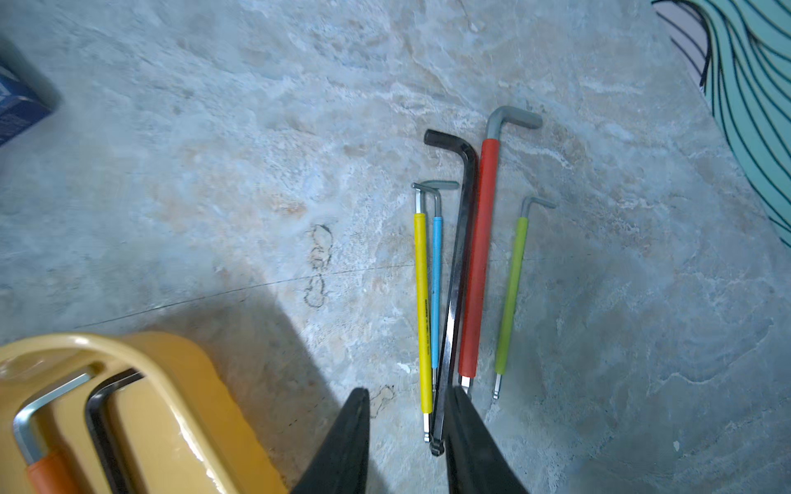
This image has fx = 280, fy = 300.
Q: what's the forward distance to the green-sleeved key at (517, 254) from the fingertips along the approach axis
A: 0.148 meters
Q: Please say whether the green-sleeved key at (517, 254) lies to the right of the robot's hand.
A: Yes
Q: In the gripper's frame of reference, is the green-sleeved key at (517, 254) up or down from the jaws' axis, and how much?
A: Down by 0.025 meters
